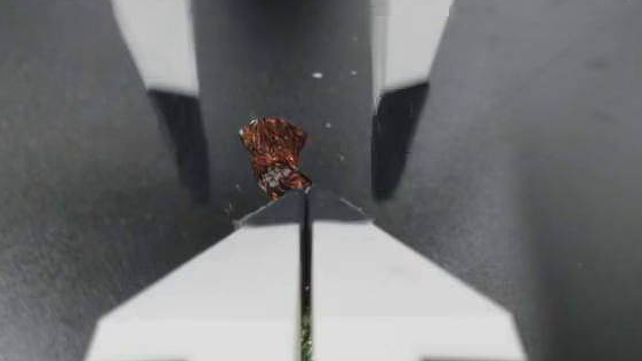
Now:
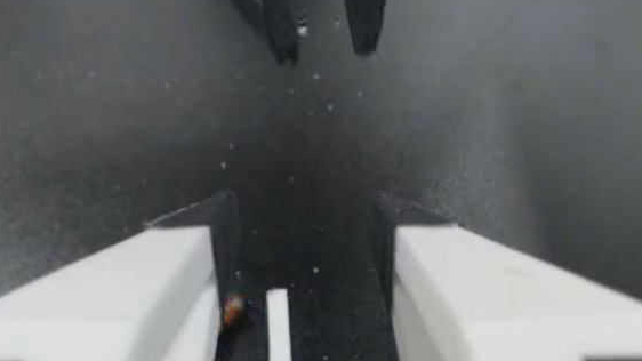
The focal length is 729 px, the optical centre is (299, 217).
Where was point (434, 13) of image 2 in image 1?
[450, 70]
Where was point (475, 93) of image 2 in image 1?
[486, 156]
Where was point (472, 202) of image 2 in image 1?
[476, 269]
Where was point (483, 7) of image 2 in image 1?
[499, 69]
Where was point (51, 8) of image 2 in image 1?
[65, 27]
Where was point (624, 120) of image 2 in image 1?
[630, 198]
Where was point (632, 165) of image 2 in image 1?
[635, 244]
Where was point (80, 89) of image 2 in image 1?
[89, 114]
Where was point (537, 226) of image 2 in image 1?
[539, 299]
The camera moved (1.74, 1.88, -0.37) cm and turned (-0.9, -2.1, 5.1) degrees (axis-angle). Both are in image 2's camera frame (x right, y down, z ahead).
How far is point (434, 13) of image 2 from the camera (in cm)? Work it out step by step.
Match in image 1: (450, 70)
Lens distortion: small
Without the rotation = (450, 70) rotated by (0.9, 2.1, -5.1) degrees = (464, 43)
Disparity in x = 464 - 434 = 30 px
Pixels from centre = 464 - 299 = 165 px
Depth = (focal length · move right - pixels from centre · move ahead) / disparity = (729 · 1.74 - 165 · (-0.37)) / 30 = (1268.46 - (-61.05)) / 30 = 1329.51 / 30 = 44.3 cm
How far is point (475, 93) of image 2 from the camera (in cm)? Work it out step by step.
Match in image 1: (486, 156)
Lens distortion: small
Without the rotation = (486, 156) rotated by (0.9, 2.1, -5.1) degrees = (508, 126)
Disparity in x = 508 - 475 = 33 px
Pixels from centre = 508 - 299 = 209 px
Depth = (focal length · move right - pixels from centre · move ahead) / disparity = (729 · 1.74 - 209 · (-0.37)) / 33 = (1268.46 - (-77.33)) / 33 = 1345.79 / 33 = 40.8 cm
